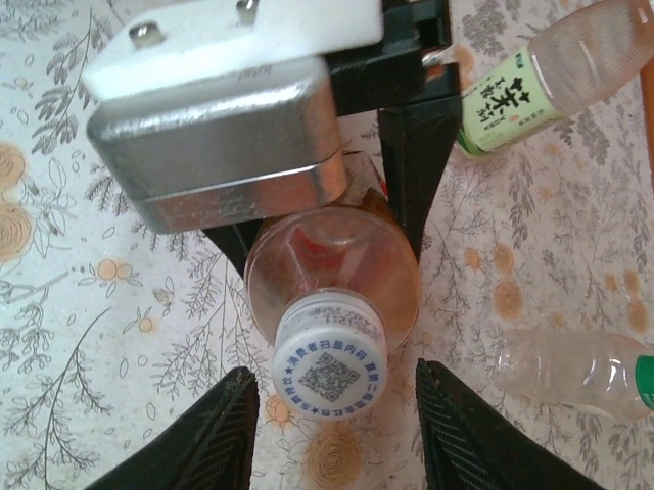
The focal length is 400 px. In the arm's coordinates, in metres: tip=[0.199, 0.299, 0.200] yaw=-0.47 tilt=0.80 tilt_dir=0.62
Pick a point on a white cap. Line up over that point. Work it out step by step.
White cap: at (330, 361)
Going straight down, the gripper lands at: (336, 381)
Error right in the picture: about -0.002 m
Error up in the picture: about 0.004 m
Picture right, in the arm's axes = (cos(yaw), sin(yaw)) = (cos(-0.47), sin(-0.47)) = (0.892, -0.453)
Picture up, in the arm's axes = (-sin(yaw), cos(yaw)) = (0.453, 0.892)
Move = error right * picture right + error up * picture up = -0.002 * (0.892, -0.453) + 0.004 * (0.453, 0.892) = (0.000, 0.004) m
New position = tip + move = (0.199, 0.299) + (0.000, 0.004) = (0.199, 0.303) m
Length of the move = sqrt(0.000^2 + 0.004^2) = 0.004 m
Already lined up (within 0.02 m)? 0.004 < 0.02, so yes
